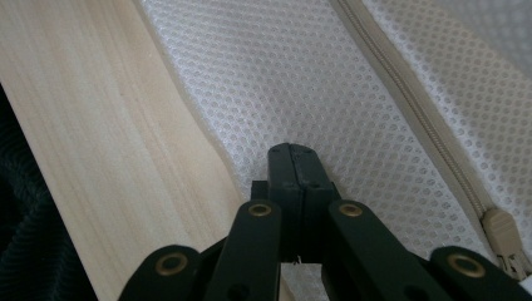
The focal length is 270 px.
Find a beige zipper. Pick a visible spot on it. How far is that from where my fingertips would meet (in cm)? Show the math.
Where the fingertips would meet: pixel (287, 166), depth ≈ 11.2 cm
Beige zipper: pixel (415, 113), depth ≈ 10.1 cm
Forward = object depth − fingertip depth = 10.1 − 11.2 = -1.1 cm
Right of the fingertips ≈ 4.7 cm
Down from the fingertips ≈ -2.0 cm
Straight-line distance = √(forward² + right² + down²) = √((-1.1)² + 4.7² + (-2.0)²) = 5.2 cm
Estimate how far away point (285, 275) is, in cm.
9.7
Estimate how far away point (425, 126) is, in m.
0.10
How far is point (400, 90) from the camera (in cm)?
10.3
